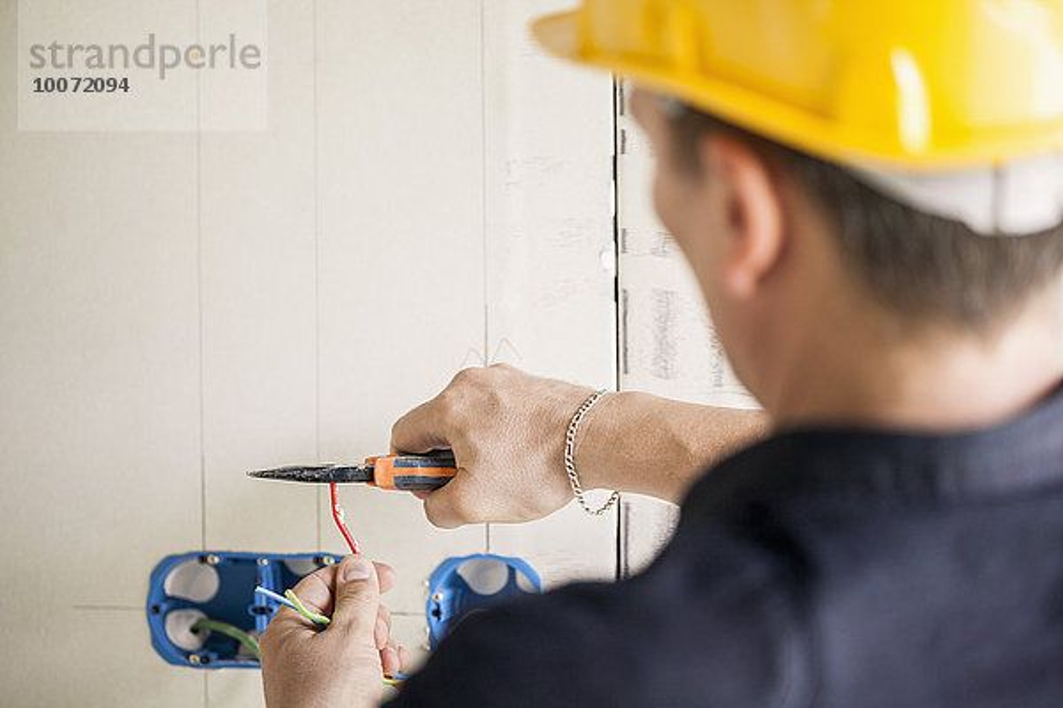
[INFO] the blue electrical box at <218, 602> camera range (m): 1.39
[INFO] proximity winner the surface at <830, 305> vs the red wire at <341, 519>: surface at <830, 305>
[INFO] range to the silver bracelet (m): 1.23
